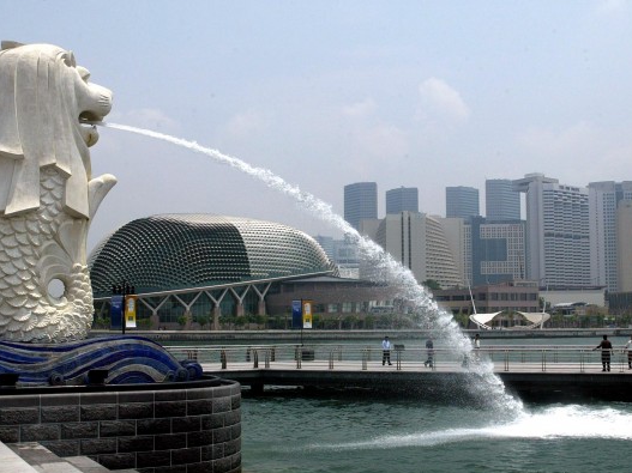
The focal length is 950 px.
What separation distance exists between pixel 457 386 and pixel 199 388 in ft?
51.2

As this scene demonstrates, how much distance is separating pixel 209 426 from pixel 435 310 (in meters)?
12.8

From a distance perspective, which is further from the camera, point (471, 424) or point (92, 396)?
point (471, 424)

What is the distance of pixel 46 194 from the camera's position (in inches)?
676

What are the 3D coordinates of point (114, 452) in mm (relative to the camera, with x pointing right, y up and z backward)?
(-2758, -2958, -13034)

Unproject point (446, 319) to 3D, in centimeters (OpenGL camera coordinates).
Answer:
(350, -221, -2520)

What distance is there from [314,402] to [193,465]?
15520 millimetres

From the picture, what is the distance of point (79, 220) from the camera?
17901 mm

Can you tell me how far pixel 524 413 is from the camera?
2434 centimetres

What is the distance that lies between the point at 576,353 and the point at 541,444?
1121 centimetres

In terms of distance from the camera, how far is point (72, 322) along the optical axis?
1746 centimetres

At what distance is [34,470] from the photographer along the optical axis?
9.81 m

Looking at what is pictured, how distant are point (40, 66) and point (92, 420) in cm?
729

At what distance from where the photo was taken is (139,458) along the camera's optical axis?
1322 cm

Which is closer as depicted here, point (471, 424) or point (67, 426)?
point (67, 426)

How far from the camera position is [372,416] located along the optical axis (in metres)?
25.5

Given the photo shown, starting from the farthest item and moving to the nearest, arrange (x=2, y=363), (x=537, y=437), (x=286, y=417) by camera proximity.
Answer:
(x=286, y=417) → (x=537, y=437) → (x=2, y=363)

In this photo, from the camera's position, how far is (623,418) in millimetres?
23290

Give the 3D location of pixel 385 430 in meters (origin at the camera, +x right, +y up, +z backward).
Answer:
(1.67, -4.66, -22.63)

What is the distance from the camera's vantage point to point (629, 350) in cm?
2865

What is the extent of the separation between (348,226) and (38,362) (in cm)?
1227

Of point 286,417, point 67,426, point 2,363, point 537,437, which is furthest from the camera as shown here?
point 286,417

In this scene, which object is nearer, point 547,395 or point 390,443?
point 390,443
